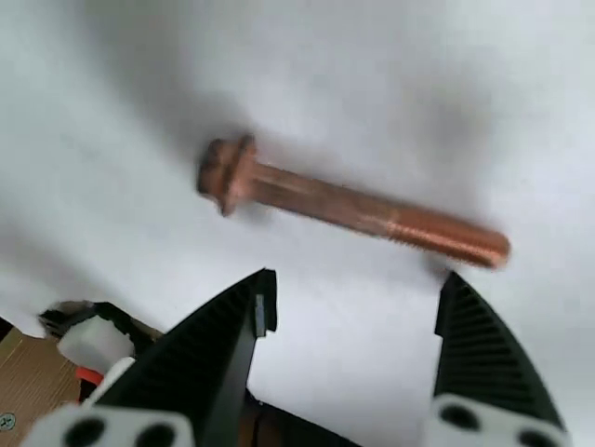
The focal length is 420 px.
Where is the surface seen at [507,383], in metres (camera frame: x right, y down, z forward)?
(0.043, 0.033, 0.084)

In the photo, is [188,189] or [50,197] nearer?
[188,189]

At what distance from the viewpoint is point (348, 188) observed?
0.12 metres

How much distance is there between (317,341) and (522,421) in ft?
0.42

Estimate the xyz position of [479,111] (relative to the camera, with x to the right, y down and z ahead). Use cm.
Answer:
(3.9, -2.2, 8.7)

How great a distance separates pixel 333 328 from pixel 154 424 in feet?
0.39

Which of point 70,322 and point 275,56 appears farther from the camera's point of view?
point 70,322

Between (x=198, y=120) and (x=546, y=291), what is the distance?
108mm

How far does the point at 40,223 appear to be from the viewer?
0.654 ft

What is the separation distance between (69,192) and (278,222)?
90mm

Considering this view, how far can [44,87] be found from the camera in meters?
0.13

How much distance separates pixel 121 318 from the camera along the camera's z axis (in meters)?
0.25

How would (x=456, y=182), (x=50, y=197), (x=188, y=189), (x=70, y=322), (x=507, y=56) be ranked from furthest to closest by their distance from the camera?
(x=70, y=322) > (x=50, y=197) > (x=188, y=189) > (x=456, y=182) > (x=507, y=56)

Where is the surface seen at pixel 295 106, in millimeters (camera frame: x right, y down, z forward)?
(1, -27, 101)

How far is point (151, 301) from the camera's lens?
0.23m

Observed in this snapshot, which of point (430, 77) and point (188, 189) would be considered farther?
point (188, 189)

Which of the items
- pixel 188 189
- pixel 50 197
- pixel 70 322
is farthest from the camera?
pixel 70 322

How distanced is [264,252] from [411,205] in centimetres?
6.2

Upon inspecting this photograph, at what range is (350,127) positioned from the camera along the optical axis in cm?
10.0

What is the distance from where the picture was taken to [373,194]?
114 mm

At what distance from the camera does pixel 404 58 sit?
0.08 metres

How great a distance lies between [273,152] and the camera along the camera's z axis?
11.4 centimetres

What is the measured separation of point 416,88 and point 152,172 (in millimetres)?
90
